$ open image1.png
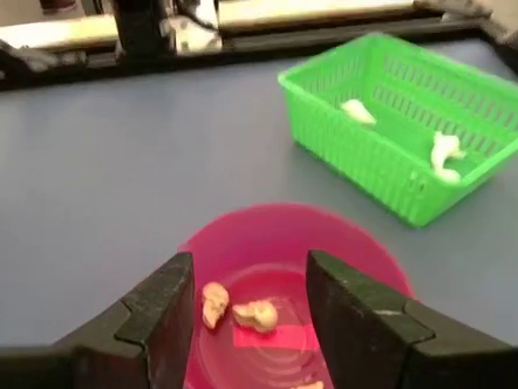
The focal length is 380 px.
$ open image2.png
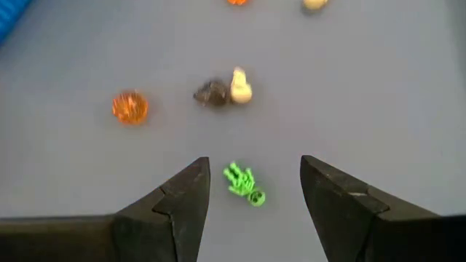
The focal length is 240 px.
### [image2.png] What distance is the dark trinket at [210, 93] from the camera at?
It's roughly 6.4 in from the lens.

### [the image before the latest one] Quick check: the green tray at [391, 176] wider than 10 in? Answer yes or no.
no

